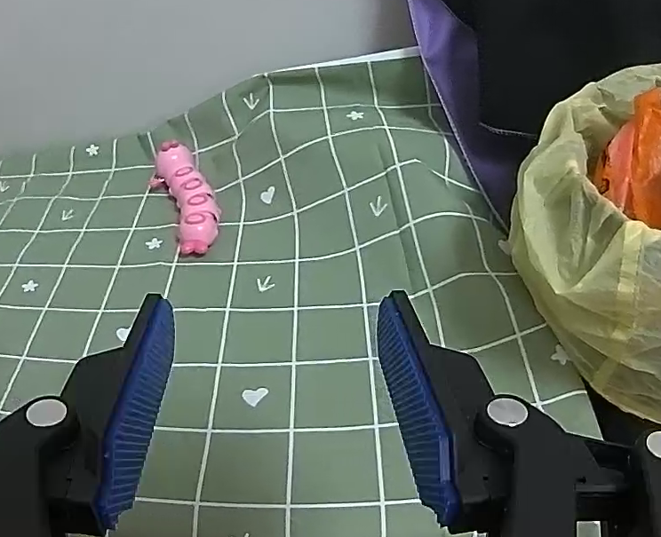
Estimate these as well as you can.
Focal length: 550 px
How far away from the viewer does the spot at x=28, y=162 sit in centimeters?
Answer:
Looks like 52.6cm.
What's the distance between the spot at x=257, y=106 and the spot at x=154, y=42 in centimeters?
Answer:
12.1cm or so.
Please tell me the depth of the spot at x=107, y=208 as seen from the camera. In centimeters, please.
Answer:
The camera is 47.4cm from the spot at x=107, y=208.
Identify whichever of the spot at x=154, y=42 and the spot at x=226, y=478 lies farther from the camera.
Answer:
The spot at x=154, y=42 is more distant.
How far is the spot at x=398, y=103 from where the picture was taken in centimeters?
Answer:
The spot at x=398, y=103 sits about 47.3cm away.
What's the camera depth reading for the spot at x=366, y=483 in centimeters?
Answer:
27.7cm or so.
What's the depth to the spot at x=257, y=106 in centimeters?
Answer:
Roughly 48.5cm from the viewpoint.
